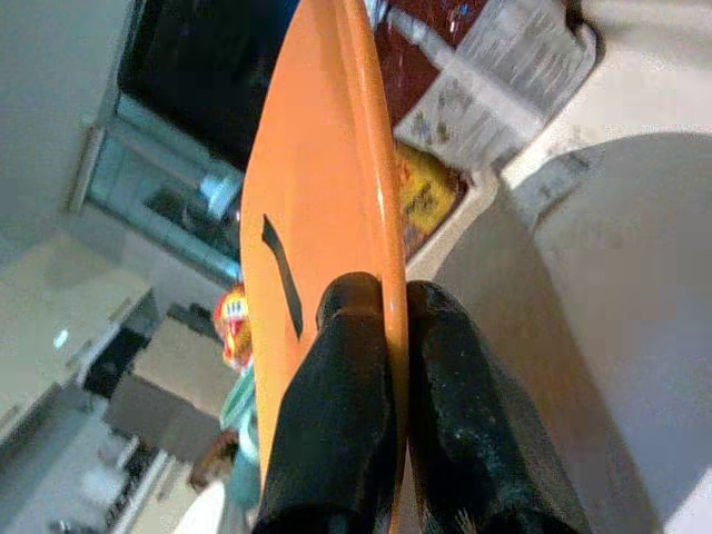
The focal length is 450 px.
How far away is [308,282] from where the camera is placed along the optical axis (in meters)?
0.178

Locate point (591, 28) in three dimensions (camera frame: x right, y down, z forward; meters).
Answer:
(0.171, -0.171, 0.325)

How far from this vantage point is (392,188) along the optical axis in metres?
0.079

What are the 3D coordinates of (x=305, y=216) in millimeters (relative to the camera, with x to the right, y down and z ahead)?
(-20, -19, 180)

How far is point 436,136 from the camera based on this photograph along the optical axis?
1.233 ft

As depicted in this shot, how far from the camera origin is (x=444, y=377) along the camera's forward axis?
65 millimetres

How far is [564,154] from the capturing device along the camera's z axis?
30.2 cm

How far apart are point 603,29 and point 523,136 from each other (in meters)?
0.086

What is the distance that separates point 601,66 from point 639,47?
0.168 feet

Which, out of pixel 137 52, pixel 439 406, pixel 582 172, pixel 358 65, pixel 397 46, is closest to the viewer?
pixel 439 406

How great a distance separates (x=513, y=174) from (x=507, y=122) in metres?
0.041

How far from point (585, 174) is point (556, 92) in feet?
0.366

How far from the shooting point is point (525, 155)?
0.359 m

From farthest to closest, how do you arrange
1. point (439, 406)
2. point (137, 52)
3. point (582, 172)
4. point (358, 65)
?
point (137, 52)
point (582, 172)
point (358, 65)
point (439, 406)

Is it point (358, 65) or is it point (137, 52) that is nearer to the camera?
point (358, 65)

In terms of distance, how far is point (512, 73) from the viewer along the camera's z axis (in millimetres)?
341

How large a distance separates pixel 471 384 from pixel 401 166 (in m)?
0.370

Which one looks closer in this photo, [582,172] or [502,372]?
[502,372]

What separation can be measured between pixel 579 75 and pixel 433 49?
110 millimetres

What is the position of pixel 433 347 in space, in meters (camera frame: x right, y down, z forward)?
(0.012, 0.013, 0.069)

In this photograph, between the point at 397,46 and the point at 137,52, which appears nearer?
the point at 397,46

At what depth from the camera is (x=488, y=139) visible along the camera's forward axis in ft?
1.206

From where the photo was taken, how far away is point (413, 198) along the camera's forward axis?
0.427 m
